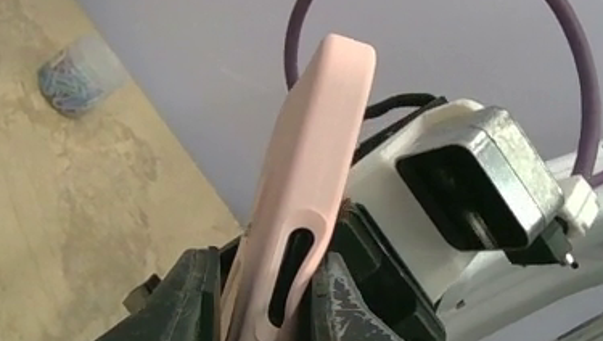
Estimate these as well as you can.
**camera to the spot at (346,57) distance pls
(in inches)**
roughly 5.1 in

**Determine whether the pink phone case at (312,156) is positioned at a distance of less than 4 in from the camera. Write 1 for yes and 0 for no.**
0

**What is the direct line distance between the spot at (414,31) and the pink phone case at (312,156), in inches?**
roughly 25.7 in

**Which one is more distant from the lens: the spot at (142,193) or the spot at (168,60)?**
the spot at (168,60)

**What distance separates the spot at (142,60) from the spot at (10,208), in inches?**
roughly 13.9 in

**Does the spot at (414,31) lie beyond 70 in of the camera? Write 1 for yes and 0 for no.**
0

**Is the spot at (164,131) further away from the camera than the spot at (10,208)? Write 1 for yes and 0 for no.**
1

